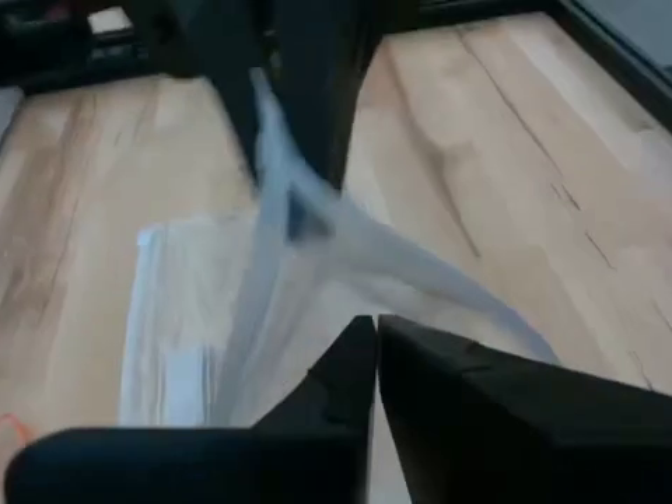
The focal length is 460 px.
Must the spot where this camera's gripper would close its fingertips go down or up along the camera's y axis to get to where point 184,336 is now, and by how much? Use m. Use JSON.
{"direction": "down", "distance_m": 0.030}

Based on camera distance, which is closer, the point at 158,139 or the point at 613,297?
the point at 613,297

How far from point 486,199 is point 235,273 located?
177mm

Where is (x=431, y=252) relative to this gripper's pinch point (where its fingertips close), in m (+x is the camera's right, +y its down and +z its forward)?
(0.050, -0.019, 0.175)

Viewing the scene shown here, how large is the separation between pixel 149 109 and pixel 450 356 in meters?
0.42

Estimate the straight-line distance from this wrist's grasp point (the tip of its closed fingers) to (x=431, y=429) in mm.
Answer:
50

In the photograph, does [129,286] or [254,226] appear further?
[254,226]

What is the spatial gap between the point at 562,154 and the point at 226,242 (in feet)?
0.83

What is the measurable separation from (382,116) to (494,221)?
0.463 ft

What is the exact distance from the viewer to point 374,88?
41.2 cm

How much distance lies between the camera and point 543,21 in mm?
463

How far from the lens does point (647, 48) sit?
1716 millimetres

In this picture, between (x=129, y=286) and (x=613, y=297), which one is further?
(x=129, y=286)

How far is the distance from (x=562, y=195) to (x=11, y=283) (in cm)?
37.9

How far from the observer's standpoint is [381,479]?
0.685ft

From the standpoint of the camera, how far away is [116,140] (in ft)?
1.30

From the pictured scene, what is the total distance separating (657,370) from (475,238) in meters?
0.12

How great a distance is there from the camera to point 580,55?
1.373 ft

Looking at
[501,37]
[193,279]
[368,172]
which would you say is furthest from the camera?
[501,37]

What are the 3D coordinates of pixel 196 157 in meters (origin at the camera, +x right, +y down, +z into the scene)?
(-0.114, -0.077, 0.370)

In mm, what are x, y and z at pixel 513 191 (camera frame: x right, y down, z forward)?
(123, -42, 318)

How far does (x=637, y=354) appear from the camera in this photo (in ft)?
0.77

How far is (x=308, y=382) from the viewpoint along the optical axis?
72 millimetres

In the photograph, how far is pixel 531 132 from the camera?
35.6cm

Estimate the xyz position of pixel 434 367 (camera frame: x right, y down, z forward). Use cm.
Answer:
(1.6, 1.8, 7.2)

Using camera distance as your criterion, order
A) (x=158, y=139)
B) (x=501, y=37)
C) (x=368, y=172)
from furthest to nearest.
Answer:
(x=501, y=37) > (x=158, y=139) > (x=368, y=172)

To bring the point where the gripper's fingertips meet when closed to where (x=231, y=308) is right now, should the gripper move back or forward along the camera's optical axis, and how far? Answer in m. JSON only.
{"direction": "forward", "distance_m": 0.165}
